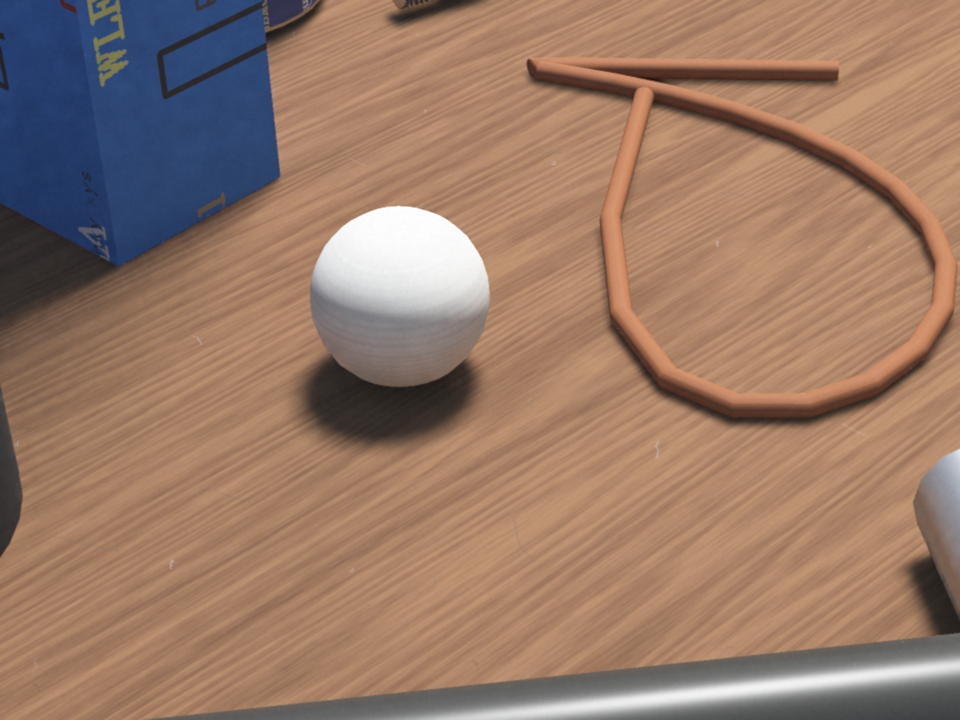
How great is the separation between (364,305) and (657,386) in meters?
0.070

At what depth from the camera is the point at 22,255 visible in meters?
0.513

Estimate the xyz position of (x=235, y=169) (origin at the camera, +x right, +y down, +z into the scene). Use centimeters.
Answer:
(-6.2, -4.8, 52.4)

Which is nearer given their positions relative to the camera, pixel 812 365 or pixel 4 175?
pixel 812 365

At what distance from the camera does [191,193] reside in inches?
20.30

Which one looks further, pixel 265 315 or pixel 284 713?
pixel 265 315

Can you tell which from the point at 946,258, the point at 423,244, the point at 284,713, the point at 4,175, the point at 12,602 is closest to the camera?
the point at 284,713

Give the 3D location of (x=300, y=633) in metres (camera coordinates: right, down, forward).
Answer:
(-0.035, 0.053, 0.399)

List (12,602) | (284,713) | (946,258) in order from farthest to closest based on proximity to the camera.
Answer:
(946,258) > (12,602) > (284,713)

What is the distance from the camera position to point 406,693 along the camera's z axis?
0.352 m

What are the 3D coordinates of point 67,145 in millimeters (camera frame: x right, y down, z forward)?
(-99, -52, 496)

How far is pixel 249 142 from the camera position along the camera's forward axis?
0.525 m

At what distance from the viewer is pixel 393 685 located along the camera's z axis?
0.387 m

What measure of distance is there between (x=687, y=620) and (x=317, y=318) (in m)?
0.109

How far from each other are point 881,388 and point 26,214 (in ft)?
0.726

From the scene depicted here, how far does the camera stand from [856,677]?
1.143ft

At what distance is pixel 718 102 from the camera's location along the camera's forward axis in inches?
21.79

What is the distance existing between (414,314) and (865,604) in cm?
11.2

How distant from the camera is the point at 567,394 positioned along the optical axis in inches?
18.05

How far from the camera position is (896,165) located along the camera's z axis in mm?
533

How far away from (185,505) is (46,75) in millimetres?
120
